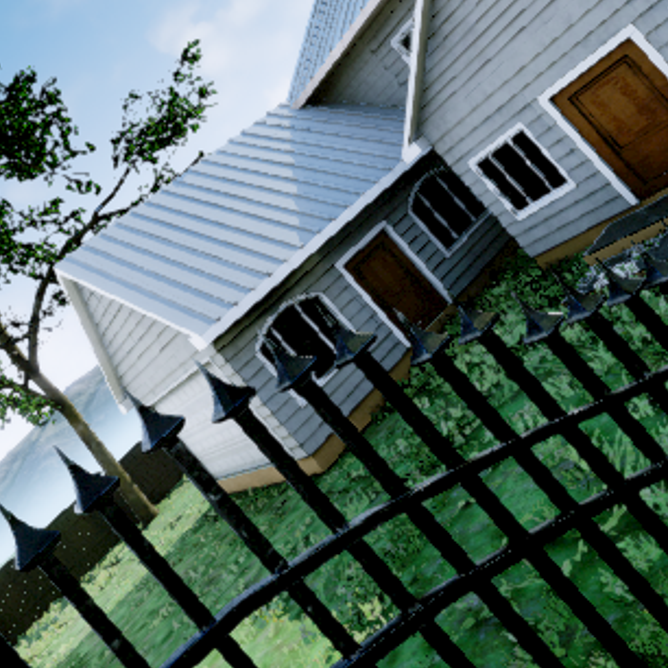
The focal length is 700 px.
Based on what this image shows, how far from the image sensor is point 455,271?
15.6 m

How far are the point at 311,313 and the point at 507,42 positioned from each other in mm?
5657

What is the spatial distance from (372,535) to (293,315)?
5.37 m

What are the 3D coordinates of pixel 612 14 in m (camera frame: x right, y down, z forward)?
(3.65, -4.36, 10.19)

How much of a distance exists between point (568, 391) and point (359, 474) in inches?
153

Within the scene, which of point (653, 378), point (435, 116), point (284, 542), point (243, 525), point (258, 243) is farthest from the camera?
point (258, 243)

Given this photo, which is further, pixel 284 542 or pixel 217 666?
pixel 284 542

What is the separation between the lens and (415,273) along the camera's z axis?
15.2 m

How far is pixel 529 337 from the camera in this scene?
95.8 inches

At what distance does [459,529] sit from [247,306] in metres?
6.04

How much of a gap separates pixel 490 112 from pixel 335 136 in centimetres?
521

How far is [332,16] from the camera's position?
17.4 meters

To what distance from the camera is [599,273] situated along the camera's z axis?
36.5 feet

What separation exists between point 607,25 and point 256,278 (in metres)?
6.58

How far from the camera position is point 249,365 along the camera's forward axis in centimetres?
1267

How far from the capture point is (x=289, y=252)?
13316 millimetres

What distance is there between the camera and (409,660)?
20.9 ft

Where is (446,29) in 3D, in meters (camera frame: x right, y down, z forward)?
(1.71, -4.96, 11.68)

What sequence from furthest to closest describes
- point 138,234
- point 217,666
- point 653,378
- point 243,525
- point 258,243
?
point 138,234 → point 258,243 → point 217,666 → point 653,378 → point 243,525

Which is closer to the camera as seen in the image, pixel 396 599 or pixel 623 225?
pixel 396 599

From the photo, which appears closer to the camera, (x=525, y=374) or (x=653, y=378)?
(x=525, y=374)

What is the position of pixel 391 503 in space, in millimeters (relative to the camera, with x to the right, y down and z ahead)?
(137, 452, 1952)

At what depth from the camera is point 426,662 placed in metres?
6.11
